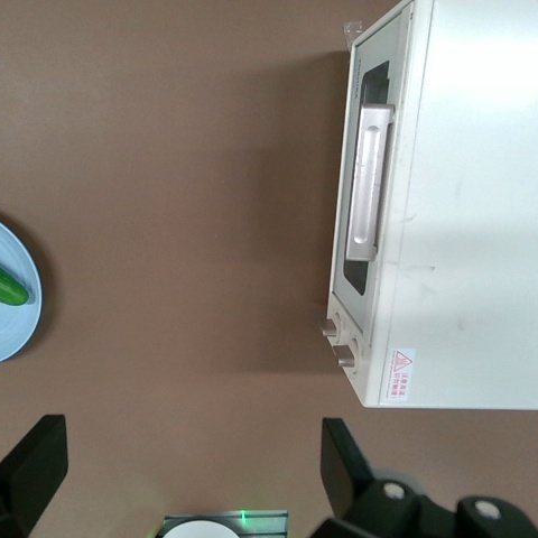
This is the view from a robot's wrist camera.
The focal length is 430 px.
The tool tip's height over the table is 0.429 m.
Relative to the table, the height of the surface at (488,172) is 0.211 m.
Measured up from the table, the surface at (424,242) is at 0.209 m.
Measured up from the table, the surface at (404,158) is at 0.208 m.
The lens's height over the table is 0.564 m.
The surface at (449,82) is 0.211 m above the table.
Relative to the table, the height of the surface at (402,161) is 0.207 m.
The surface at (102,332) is 0.000 m above the table.
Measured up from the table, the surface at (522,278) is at 0.210 m.
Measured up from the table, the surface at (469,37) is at 0.212 m.
